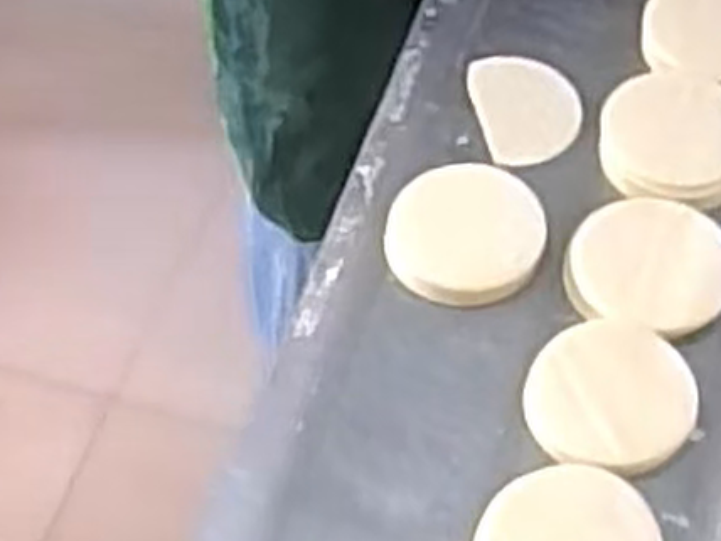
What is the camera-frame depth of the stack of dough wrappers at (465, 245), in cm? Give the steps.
Opposite edges: (383, 236), (548, 236)
Physical size across the line of sight ~ 9.2 cm
Size in pixels = 548 - 383 = 165 px
Focal length ~ 1300 px
Distance from the camera = focal length * physical size / size in pixels = 1300 * 9.2 / 165 = 72.5 cm
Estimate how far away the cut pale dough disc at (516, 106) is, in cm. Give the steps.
Opposite edges: (471, 108), (583, 108)
Physical size across the line of sight ~ 6.9 cm
Size in pixels = 583 - 471 = 112 px
Distance from the camera = focal length * physical size / size in pixels = 1300 * 6.9 / 112 = 80.1 cm
